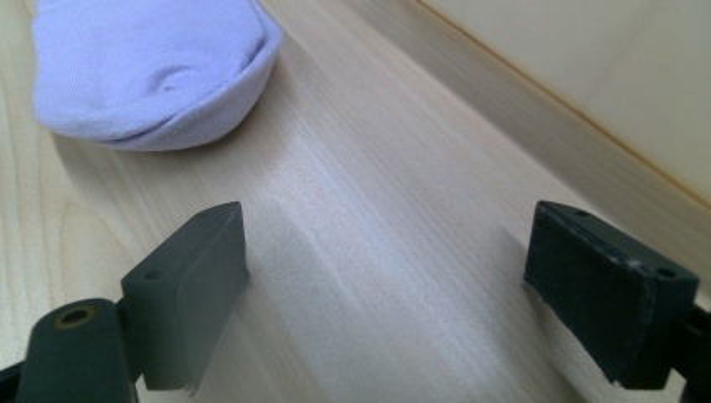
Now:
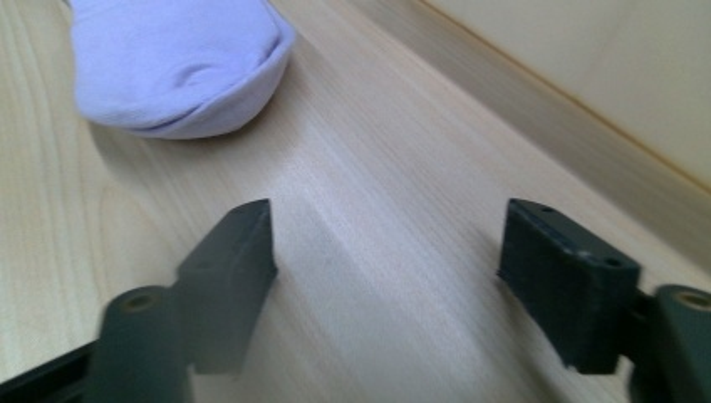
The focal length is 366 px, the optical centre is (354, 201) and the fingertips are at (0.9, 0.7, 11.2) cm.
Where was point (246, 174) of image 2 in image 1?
[226, 189]
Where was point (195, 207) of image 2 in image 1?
[168, 225]
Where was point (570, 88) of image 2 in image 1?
[576, 100]
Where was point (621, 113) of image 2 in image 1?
[628, 128]
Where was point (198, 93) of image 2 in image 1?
[172, 101]
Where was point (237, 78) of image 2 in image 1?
[216, 84]
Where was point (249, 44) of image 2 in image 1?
[231, 45]
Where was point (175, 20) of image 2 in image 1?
[151, 16]
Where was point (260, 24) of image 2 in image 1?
[244, 22]
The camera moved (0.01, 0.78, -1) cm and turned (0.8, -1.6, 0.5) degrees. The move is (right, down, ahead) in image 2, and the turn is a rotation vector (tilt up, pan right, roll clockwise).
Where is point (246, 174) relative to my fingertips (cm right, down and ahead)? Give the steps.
Match in image 1: (226, 189)
Lens distortion: small
Corrected for the turn = (226, 189) rotated by (-0.8, 1.6, -0.5) degrees = (237, 195)
Shift in y = 195 - 174 = 21 px
Pixels from centre = 195 - 201 = -6 px
Depth = (focal length * move down - pixels from centre * move ahead) / shift = (366 * 0.78 - (-6) * (-1)) / 21 = (285.48 - 6) / 21 = 279.48 / 21 = 13.3 cm
Right of the camera = (x - centre x) * depth / focal length = (246 - 354) * 13.3 / 366 = -3.9 cm
Down from the camera = (y - centre y) * depth / focal length = (174 - 201) * 13.3 / 366 = -1.0 cm
Offset = (right, down, depth) - fingertips = (-3.9, -1.0, 13.3) - (0.9, 0.7, 11.2) = (-4.8, -1.7, 2.1) cm
Between the fingers? no
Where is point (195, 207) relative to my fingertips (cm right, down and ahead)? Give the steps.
Match in image 1: (168, 225)
Lens distortion: small
Corrected for the turn = (168, 225) rotated by (-0.8, 1.6, -0.5) degrees = (181, 231)
Shift in y = 231 - 207 = 24 px
Pixels from centre = 231 - 201 = 30 px
Depth = (focal length * move down - pixels from centre * move ahead) / shift = (366 * 0.78 - 30 * (-1)) / 24 = (285.48 - (-30)) / 24 = 315.48 / 24 = 13.1 cm
Right of the camera = (x - centre x) * depth / focal length = (195 - 354) * 13.1 / 366 = -5.7 cm
Down from the camera = (y - centre y) * depth / focal length = (207 - 201) * 13.1 / 366 = 0.2 cm
Offset = (right, down, depth) - fingertips = (-5.7, 0.2, 13.1) - (0.9, 0.7, 11.2) = (-6.6, -0.5, 1.9) cm
Between the fingers? no
